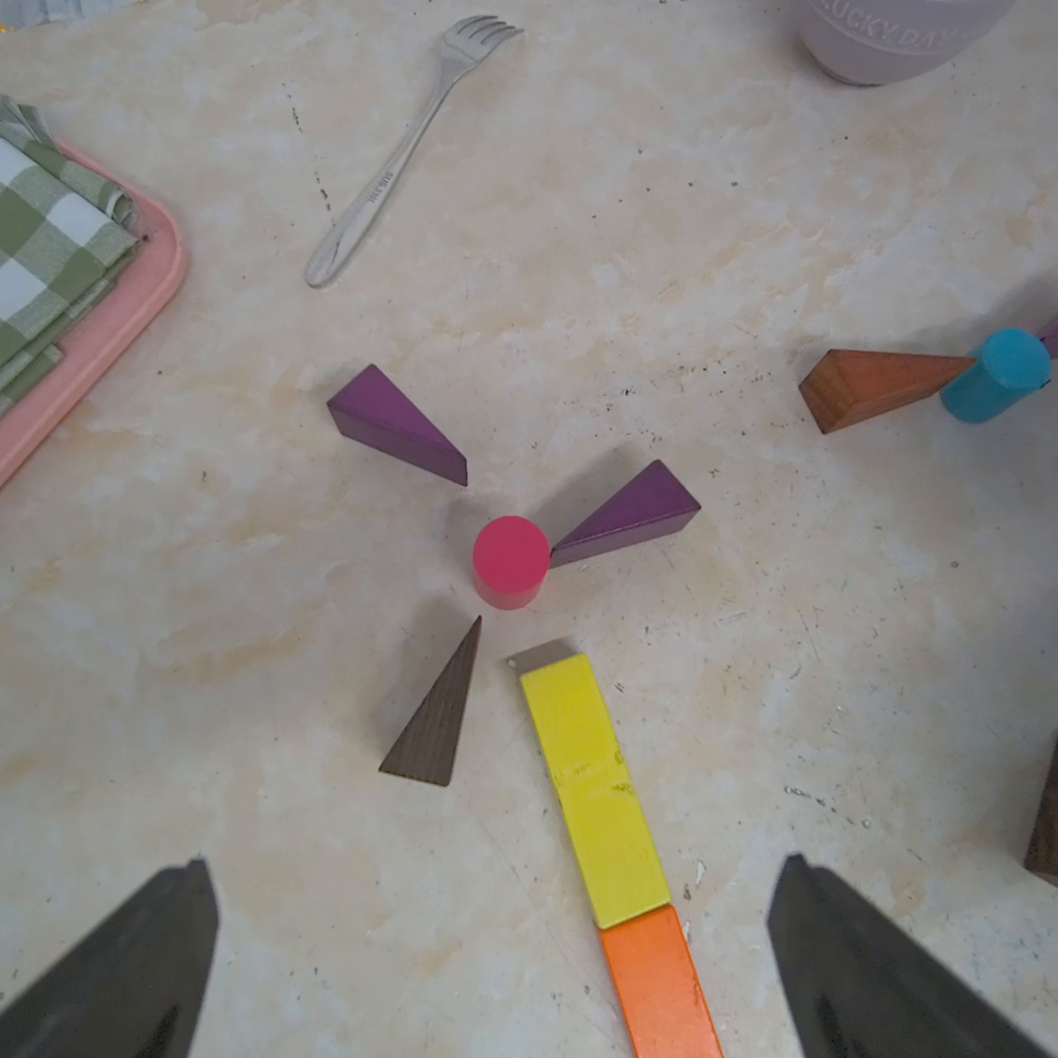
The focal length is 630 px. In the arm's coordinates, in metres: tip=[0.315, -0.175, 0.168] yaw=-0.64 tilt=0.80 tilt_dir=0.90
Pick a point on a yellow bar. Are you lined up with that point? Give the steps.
Yellow bar: at (595, 791)
Where the gripper would land, going straight down: (461, 808)
Gap right in the image ≈ 0.049 m
Gap up in the image ≈ 0.006 m
Image right, in the arm's axes = (cos(yaw), sin(yaw)) = (cos(-0.64), sin(-0.64)) = (0.802, -0.597)
Image up, in the arm's axes = (-sin(yaw), cos(yaw)) = (0.597, 0.802)
Move = gap right × image right + gap up × image up = 0.049 × (0.802, -0.597) + 0.006 × (0.597, 0.802) = (0.043, -0.024) m
Goal = tip + move = (0.315, -0.175) + (0.043, -0.024) = (0.358, -0.199) m
Length of the move = √(0.043² + (-0.024)²) = 0.049 m
Lined up (within 0.02 m)? 0.049 ≥ 0.02, so no
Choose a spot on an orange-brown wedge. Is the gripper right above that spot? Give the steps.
Orange-brown wedge: at (867, 389)
Where the gripper would land, going straight down: (461, 808)
Gap right in the image ≈ 0.171 m
Gap up in the image ≈ 0.157 m
Image right, in the arm's axes = (cos(yaw), sin(yaw)) = (cos(-0.64), sin(-0.64)) = (0.802, -0.597)
Image up, in the arm's axes = (-sin(yaw), cos(yaw)) = (0.597, 0.802)
Move = gap right × image right + gap up × image up = 0.171 × (0.802, -0.597) + 0.157 × (0.597, 0.802) = (0.231, 0.024) m
Goal = tip + move = (0.315, -0.175) + (0.231, 0.024) = (0.546, -0.151) m
Length of the move = √(0.231² + 0.024²) = 0.232 m
Lined up (within 0.02 m)? 0.232 ≥ 0.02, so no
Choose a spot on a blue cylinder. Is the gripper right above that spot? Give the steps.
Blue cylinder: at (998, 375)
Where the gripper would land, going straight down: (461, 808)
Gap right in the image ≈ 0.225 m
Gap up in the image ≈ 0.161 m
Image right, in the arm's axes = (cos(yaw), sin(yaw)) = (cos(-0.64), sin(-0.64)) = (0.802, -0.597)
Image up, in the arm's axes = (-sin(yaw), cos(yaw)) = (0.597, 0.802)
Move = gap right × image right + gap up × image up = 0.225 × (0.802, -0.597) + 0.161 × (0.597, 0.802) = (0.277, -0.005) m
Goal = tip + move = (0.315, -0.175) + (0.277, -0.005) = (0.592, -0.180) m
Length of the move = √(0.277² + (-0.005)²) = 0.277 m
Lined up (within 0.02 m)? 0.277 ≥ 0.02, so no
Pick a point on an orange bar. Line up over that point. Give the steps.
Orange bar: at (657, 987)
Where the gripper would land, going straight down: (461, 808)
Gap right in the image ≈ 0.068 m
Gap up in the image ≈ -0.053 m
Image right, in the arm's axes = (cos(yaw), sin(yaw)) = (cos(-0.64), sin(-0.64)) = (0.802, -0.597)
Image up, in the arm's axes = (-sin(yaw), cos(yaw)) = (0.597, 0.802)
Move = gap right × image right + gap up × image up = 0.068 × (0.802, -0.597) + (-0.053) × (0.597, 0.802) = (0.023, -0.083) m
Goal = tip + move = (0.315, -0.175) + (0.023, -0.083) = (0.338, -0.258) m
Length of the move = √(0.023² + (-0.083)²) = 0.086 m
Lined up already (within 0.02 m)? 0.086 ≥ 0.02, so no
